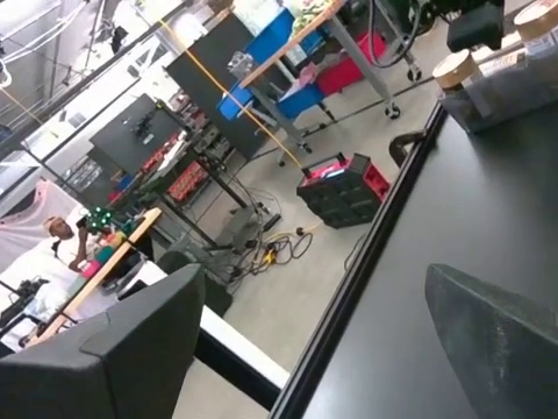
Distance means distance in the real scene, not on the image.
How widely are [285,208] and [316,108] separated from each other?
1.867 metres

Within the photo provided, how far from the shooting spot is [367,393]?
403 millimetres

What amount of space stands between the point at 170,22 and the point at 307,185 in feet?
11.980

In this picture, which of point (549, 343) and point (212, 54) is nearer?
point (549, 343)

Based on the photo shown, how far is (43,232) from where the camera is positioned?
3.271m

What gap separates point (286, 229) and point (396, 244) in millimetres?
2478

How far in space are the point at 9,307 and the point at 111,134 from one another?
141.9cm

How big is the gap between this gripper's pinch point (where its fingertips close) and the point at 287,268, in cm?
251.3

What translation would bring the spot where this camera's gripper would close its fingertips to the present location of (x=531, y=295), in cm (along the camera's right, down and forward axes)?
(22.9, 6.1, 24.3)

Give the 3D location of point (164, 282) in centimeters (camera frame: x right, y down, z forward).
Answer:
(-2.7, 1.7, 9.0)

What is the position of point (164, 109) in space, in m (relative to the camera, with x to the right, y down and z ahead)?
(-0.958, -0.832, 3.165)

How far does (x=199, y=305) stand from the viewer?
100mm

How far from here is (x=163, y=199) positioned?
342.7 cm

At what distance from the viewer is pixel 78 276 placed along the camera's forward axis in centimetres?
253.7

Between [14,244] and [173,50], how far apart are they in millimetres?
2881

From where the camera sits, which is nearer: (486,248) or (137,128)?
(486,248)

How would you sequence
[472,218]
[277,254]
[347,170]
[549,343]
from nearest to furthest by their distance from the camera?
[549,343], [472,218], [347,170], [277,254]

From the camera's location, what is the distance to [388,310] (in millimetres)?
471

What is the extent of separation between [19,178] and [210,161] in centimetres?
172.1

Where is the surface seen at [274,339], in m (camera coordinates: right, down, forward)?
(-0.022, 0.729, 2.112)

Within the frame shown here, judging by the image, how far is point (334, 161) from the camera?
7.253 feet

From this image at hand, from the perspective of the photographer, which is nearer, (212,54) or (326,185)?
(326,185)

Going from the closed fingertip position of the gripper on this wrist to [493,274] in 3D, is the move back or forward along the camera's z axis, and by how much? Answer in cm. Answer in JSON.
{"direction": "forward", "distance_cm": 28.9}

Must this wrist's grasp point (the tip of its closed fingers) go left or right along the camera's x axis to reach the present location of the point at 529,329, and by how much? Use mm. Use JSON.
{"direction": "right", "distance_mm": 34}

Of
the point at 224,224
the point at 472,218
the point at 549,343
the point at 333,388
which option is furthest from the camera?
the point at 224,224

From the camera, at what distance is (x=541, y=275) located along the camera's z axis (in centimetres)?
35.9

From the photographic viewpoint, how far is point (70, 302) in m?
2.367
